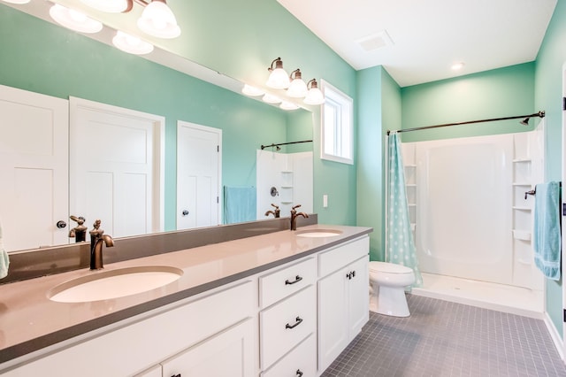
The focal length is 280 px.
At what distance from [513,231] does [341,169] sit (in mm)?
2034

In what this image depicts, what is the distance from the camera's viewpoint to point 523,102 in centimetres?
313

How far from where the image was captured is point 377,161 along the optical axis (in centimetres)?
309

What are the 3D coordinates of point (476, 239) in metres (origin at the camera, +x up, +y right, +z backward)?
(-0.60, 2.27, -3.31)

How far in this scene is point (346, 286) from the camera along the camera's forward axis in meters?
1.85

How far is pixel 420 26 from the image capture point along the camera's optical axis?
7.82 ft

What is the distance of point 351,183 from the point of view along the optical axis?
3.12m

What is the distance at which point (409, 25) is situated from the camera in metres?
2.37

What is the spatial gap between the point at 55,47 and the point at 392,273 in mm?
2662

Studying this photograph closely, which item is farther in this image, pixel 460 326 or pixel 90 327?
pixel 460 326

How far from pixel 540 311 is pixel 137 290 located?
3.18 m

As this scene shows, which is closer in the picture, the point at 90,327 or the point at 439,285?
the point at 90,327

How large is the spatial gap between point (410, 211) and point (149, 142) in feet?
11.0

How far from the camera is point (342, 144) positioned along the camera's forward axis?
3018 mm

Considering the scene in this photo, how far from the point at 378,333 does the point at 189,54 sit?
2.35 m

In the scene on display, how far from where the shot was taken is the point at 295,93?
6.87 feet

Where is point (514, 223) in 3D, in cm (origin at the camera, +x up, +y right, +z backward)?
(-38, 254, -310)

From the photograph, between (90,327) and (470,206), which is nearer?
(90,327)

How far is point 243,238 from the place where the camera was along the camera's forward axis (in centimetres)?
177

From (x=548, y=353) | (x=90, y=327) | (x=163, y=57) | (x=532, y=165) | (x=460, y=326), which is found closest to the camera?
(x=90, y=327)

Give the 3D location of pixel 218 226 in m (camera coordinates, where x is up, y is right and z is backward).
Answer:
(-0.22, -0.37, -1.63)

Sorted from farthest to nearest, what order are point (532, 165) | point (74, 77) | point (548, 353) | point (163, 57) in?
point (532, 165), point (548, 353), point (163, 57), point (74, 77)

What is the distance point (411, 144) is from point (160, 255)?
3368 millimetres
